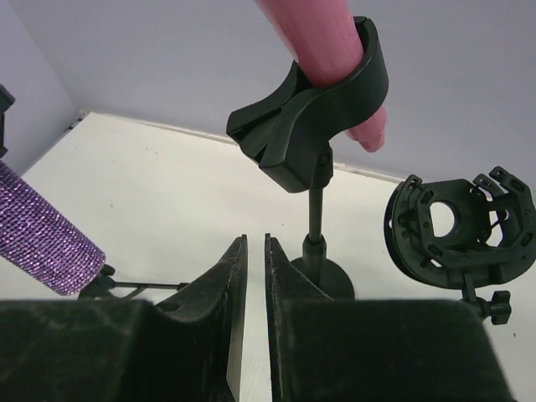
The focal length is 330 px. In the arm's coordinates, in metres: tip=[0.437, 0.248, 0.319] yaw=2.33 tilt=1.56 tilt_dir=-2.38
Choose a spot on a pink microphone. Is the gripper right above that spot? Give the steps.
Pink microphone: pixel (316, 28)
Going straight down, the gripper lands at: (285, 384)
Offset right in the image ~ 0.032 m
Offset up in the image ~ 0.070 m
Image right, in the arm's axes = (cos(yaw), sin(yaw)) = (cos(2.33), sin(2.33)) = (-0.688, 0.725)
Image up, in the arm's axes = (-sin(yaw), cos(yaw)) = (-0.725, -0.688)
Move = offset right * image right + offset up * image up = 0.032 * (-0.688, 0.725) + 0.070 * (-0.725, -0.688) = (-0.073, -0.025) m
Goal = tip + move = (0.437, 0.248) + (-0.073, -0.025) = (0.364, 0.223) m
Distance to move = sqrt((-0.073)**2 + (-0.025)**2) = 0.077 m
Lined up (within 0.02 m)? 0.077 >= 0.02, so no
